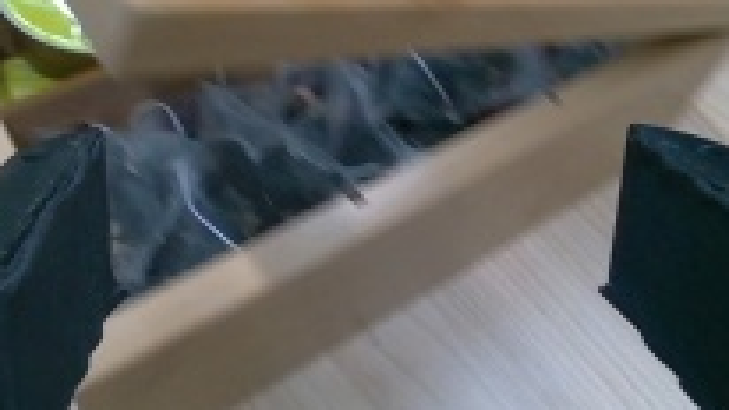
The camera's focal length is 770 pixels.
- greater camera distance (pixel <483, 379>, the dark stuff at <291, 157>): Pixel <483, 379>.
- pixel <355, 224> z-depth: 8 in.
- pixel <454, 150> depth: 8 in.
- which nearer pixel <295, 206> or pixel <720, 245>: Pixel <720, 245>.
- pixel <83, 100> vs pixel <47, 401> farther: Pixel <83, 100>.
